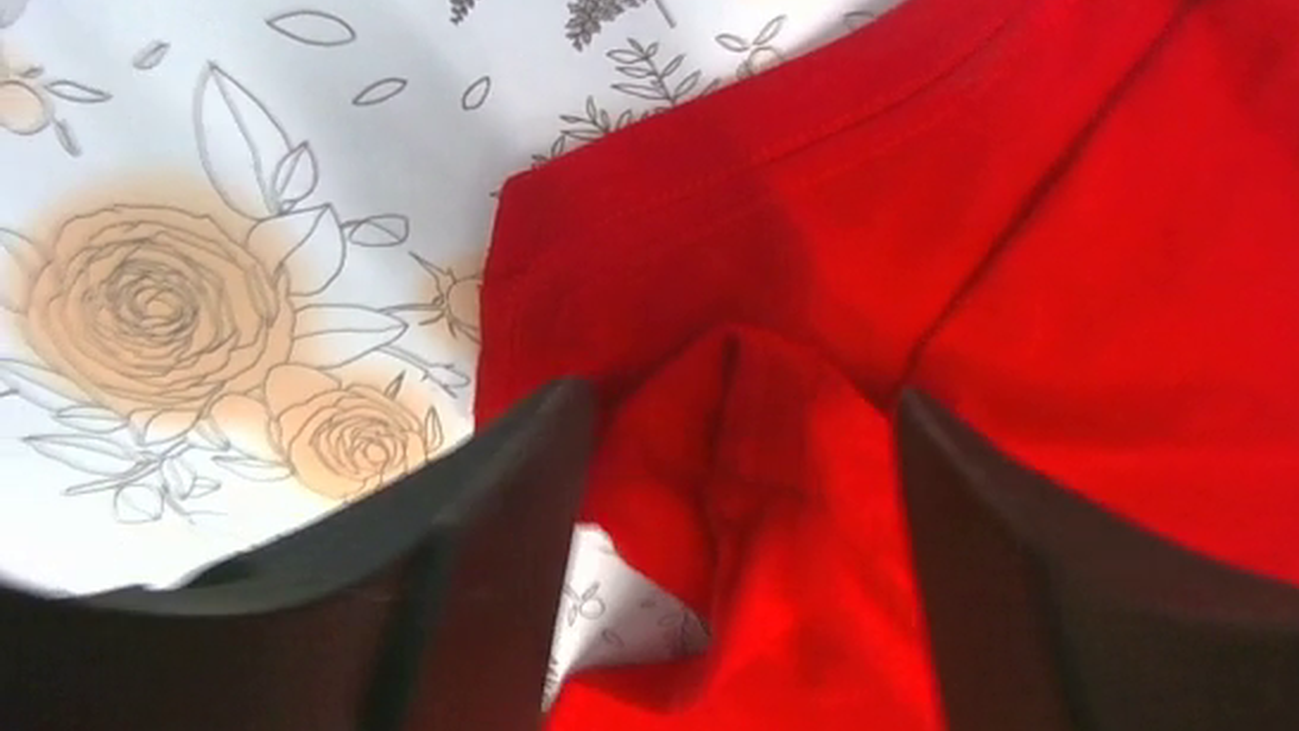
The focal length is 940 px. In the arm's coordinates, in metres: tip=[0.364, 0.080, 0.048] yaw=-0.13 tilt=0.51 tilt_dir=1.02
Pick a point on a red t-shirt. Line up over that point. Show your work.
Red t-shirt: pixel (1236, 191)
Spot straight below the gripper: (710, 353)
Offset right in the image ~ 0.106 m
Offset up in the image ~ 0.021 m
Image right, in the arm's axes = (cos(yaw), sin(yaw)) = (cos(-0.13), sin(-0.13)) = (0.992, -0.130)
Image up, in the arm's axes = (-sin(yaw), cos(yaw)) = (0.130, 0.992)
Move = offset right * image right + offset up * image up = 0.106 * (0.992, -0.130) + 0.021 * (0.130, 0.992) = (0.108, 0.007) m
Goal = tip + move = (0.364, 0.080) + (0.108, 0.007) = (0.472, 0.087) m
Distance to move = sqrt(0.108**2 + 0.007**2) = 0.108 m
Already lined up (within 0.02 m)? 0.108 >= 0.02, so no
